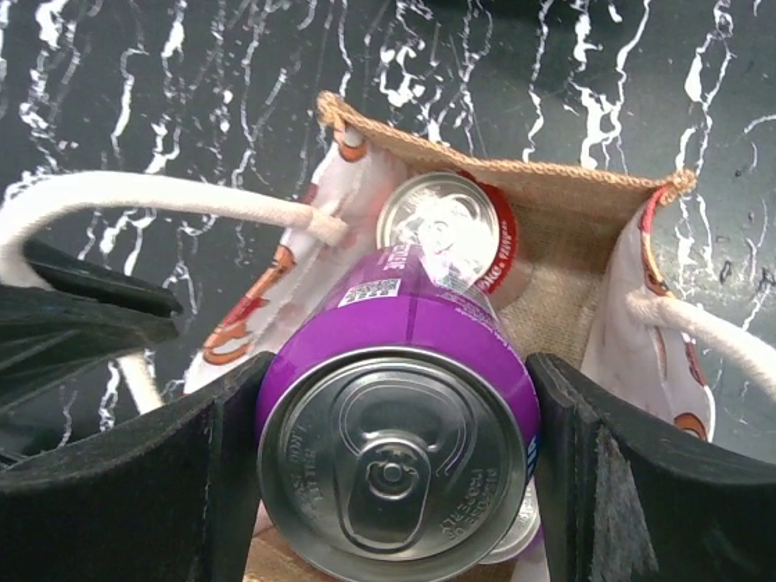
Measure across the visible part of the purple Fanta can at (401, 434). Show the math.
True size: about 6.3 cm
Edge pixels: (290, 338), (510, 527)
Apparent size = sqrt((510 - 290)^2 + (527 - 338)^2) = 290 px
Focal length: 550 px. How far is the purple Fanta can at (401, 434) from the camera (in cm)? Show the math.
Depth = focal length * true size / apparent size = 550 * 6.3 / 290 = 11.9 cm
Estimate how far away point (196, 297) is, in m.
0.397
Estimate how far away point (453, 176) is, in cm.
23.2
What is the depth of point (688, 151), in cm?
31.7
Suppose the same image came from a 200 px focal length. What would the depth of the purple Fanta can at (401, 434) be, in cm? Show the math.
Depth = focal length * true size / apparent size = 200 * 6.3 / 290 = 4.3 cm
